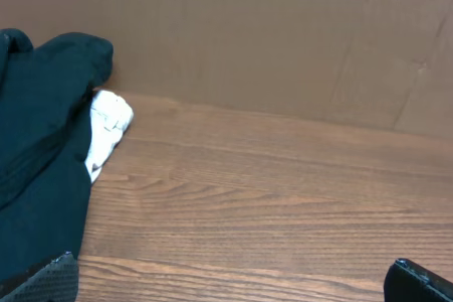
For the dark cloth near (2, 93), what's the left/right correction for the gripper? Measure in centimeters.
24.1 centimeters left.
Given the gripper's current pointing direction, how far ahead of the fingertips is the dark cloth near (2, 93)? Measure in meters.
0.258 meters.
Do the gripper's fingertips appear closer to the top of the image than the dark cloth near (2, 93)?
No.
